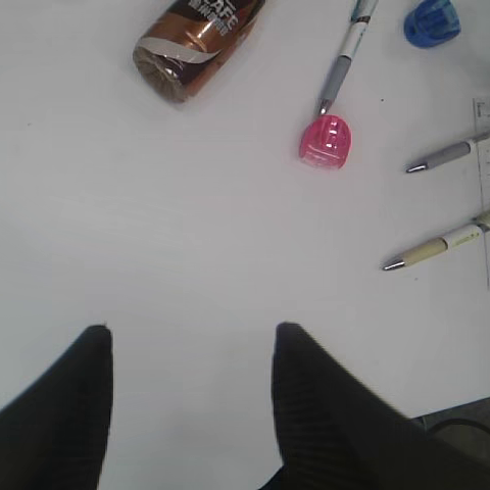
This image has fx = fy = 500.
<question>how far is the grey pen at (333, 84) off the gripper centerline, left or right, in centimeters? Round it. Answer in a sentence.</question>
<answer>Lining my fingers up with the grey pen at (333, 84) takes a sideways move of 12 centimeters right.</answer>
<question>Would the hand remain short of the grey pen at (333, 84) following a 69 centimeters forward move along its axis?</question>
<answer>No.</answer>
